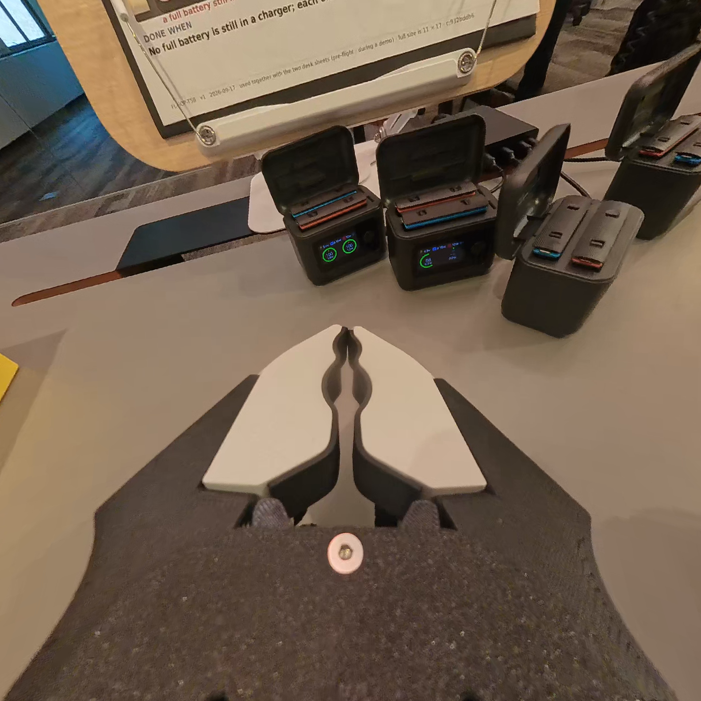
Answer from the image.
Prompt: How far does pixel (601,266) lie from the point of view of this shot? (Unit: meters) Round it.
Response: Depth: 0.15 m.

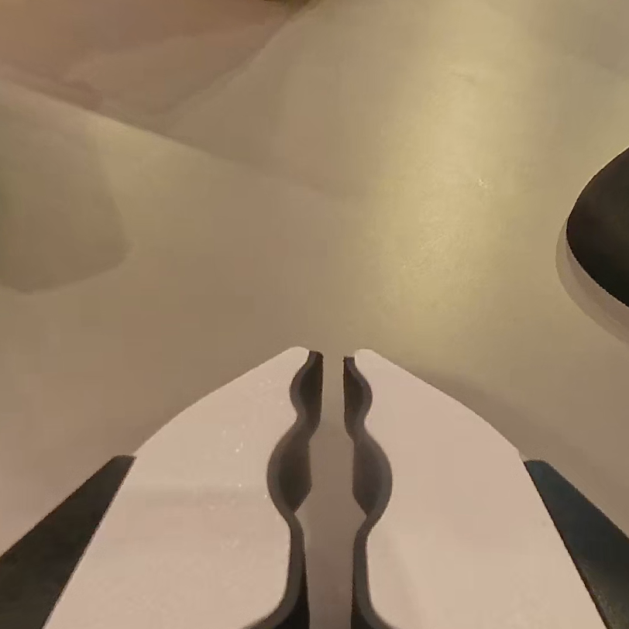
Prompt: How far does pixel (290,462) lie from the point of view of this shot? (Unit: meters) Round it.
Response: Depth: 0.10 m.

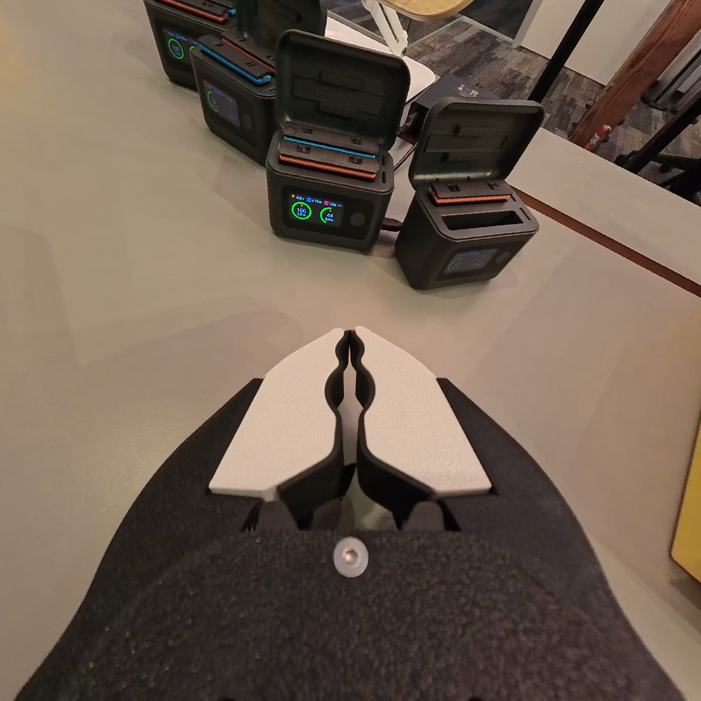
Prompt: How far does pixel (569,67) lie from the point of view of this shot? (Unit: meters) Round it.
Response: Depth: 2.64 m.

